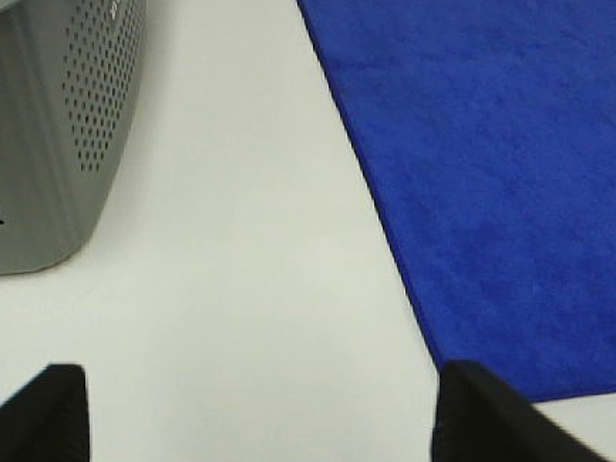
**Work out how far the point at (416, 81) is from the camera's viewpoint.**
roughly 58.6 cm

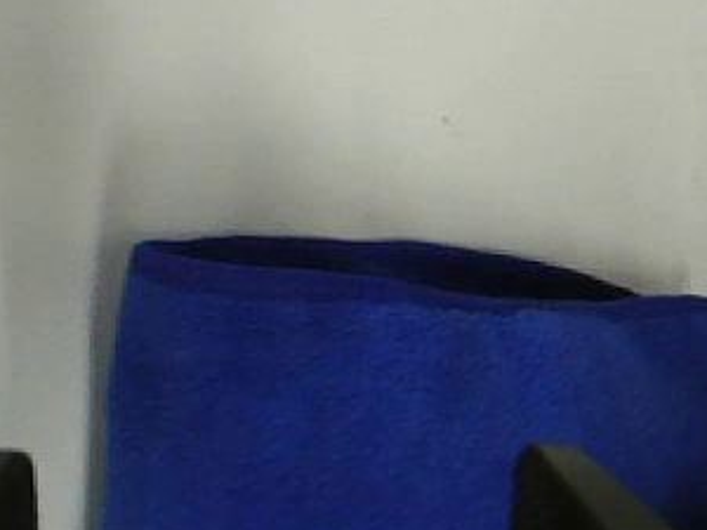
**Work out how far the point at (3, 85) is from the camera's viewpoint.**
roughly 26.3 cm

